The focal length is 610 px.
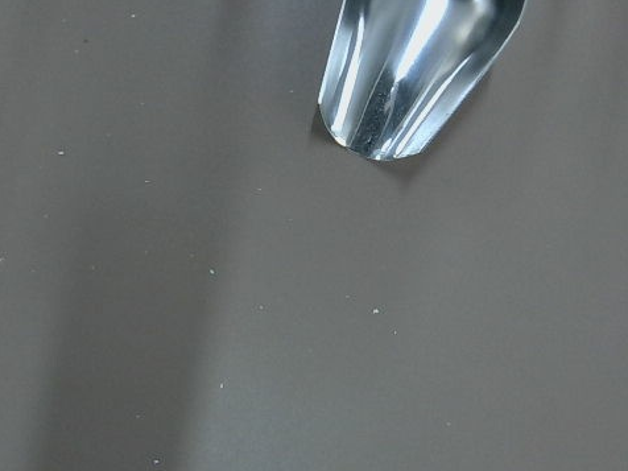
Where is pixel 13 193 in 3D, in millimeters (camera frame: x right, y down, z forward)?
(-185, -26, 365)

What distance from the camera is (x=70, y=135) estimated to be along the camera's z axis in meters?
0.368

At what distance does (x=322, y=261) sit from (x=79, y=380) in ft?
0.541

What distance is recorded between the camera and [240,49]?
377mm

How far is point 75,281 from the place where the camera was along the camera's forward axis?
14.40 inches

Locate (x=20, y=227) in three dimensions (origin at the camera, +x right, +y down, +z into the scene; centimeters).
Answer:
(-18.0, -0.5, 36.4)

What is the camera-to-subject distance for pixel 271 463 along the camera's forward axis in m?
0.371

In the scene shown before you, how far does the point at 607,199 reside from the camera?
0.390 m

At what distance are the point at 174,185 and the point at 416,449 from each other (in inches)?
8.60

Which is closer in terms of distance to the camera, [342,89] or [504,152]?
[342,89]

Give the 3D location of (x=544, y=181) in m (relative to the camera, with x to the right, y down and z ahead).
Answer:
(0.142, -0.034, 0.387)

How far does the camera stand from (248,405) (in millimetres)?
371

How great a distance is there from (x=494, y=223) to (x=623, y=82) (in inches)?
4.75

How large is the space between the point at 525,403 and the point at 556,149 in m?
0.157

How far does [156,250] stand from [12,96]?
5.15 inches

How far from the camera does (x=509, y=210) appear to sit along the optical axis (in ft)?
1.265

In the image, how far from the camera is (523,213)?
386 mm

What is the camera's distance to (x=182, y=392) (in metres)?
0.369

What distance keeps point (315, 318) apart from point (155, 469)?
13.3cm
